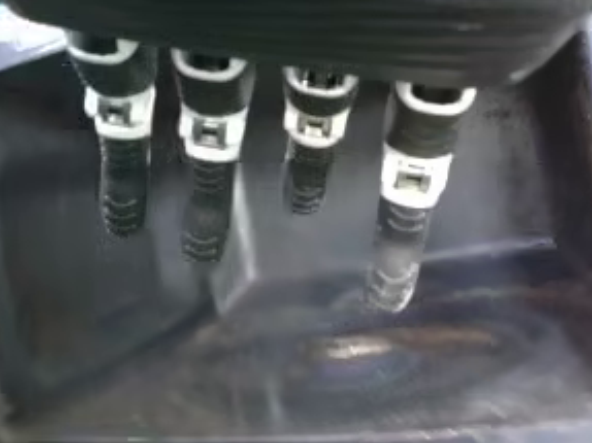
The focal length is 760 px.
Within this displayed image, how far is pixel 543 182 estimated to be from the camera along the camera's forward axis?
573 millimetres

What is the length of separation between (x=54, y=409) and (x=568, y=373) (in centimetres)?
27.0

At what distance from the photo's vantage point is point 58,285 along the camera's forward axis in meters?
0.45

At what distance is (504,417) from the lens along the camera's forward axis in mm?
300

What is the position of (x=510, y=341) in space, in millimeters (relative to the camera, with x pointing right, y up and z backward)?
(126, -70, -430)

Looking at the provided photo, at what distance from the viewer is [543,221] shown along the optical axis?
1.886 feet

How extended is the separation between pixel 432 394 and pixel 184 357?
19.8 centimetres

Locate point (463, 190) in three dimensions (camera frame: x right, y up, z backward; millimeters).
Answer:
(134, 25, -600)

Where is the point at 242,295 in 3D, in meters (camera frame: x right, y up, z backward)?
(-0.046, -0.065, -0.657)

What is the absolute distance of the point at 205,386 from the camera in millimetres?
424

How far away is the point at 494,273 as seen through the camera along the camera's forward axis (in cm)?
58.0

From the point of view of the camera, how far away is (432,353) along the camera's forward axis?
45.1 cm

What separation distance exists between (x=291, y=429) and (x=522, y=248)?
1.032ft

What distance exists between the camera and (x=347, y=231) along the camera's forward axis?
0.63m

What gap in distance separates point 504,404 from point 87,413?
218 millimetres

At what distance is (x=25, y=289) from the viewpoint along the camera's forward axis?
1.356 feet
